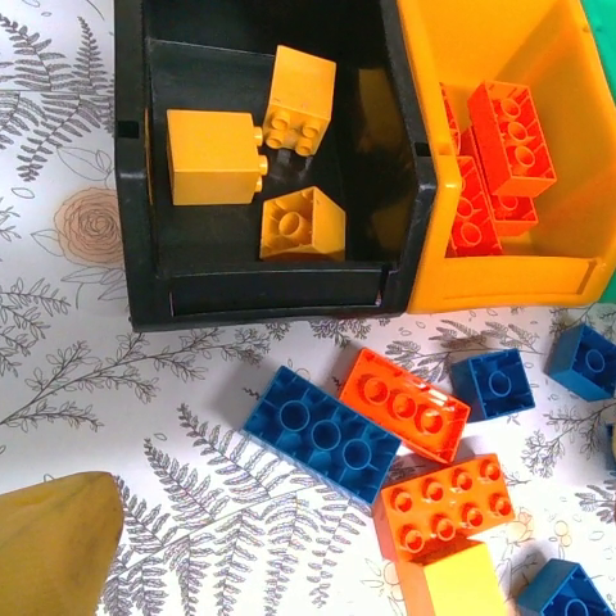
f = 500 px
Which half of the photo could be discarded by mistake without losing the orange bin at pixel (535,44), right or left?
left
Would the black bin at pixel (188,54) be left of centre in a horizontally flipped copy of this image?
no
